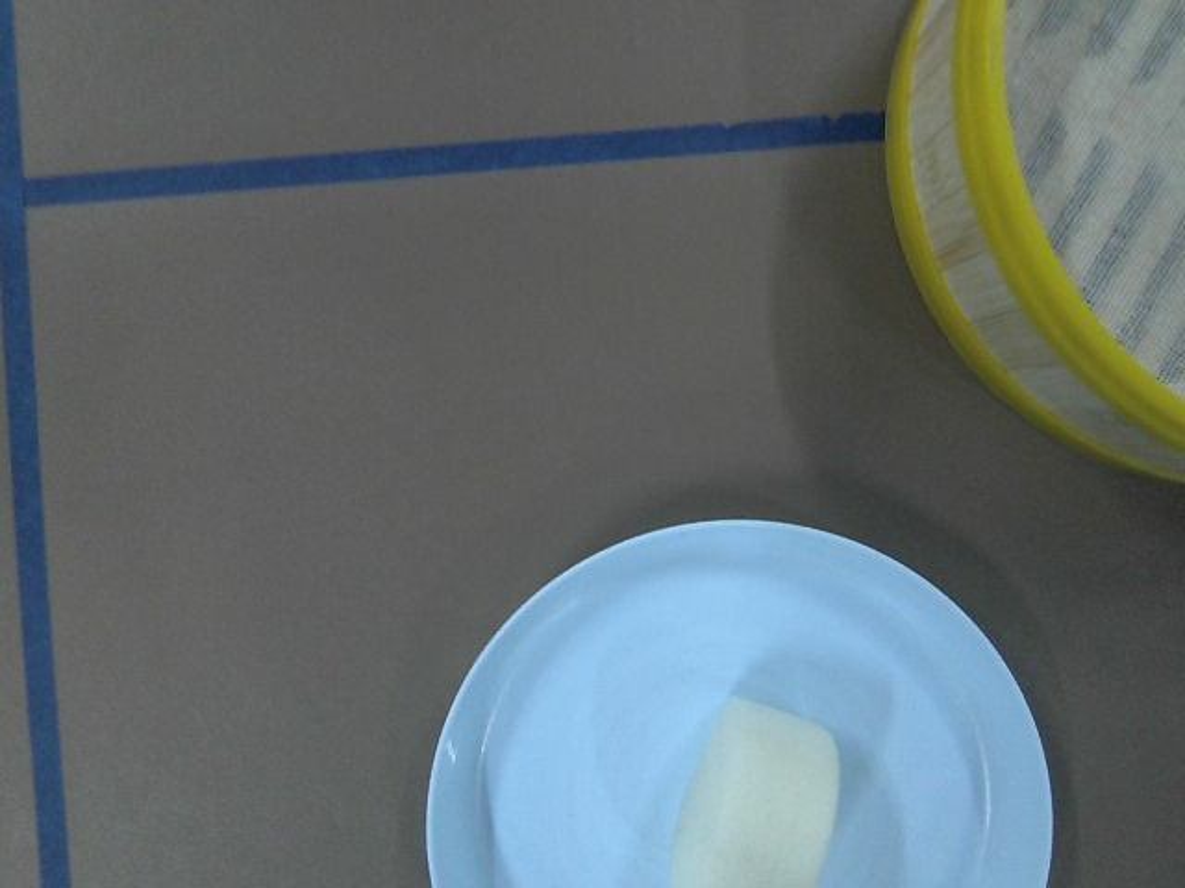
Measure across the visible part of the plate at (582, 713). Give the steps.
Actual span ≈ 16.7 cm
Opposite edges: (454, 704), (1024, 704)
Span in pixels = 1024 − 454 = 570 px
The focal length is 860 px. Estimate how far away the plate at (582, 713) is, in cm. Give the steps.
Distance = focal length × actual span ÷ span in pixels = 860 × 16.7 ÷ 570 = 25.2 cm
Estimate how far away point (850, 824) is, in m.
0.267
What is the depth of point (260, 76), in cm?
27.5
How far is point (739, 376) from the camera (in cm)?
27.1
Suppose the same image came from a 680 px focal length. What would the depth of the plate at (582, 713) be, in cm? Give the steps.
Distance = focal length × actual span ÷ span in pixels = 680 × 16.7 ÷ 570 = 19.9 cm
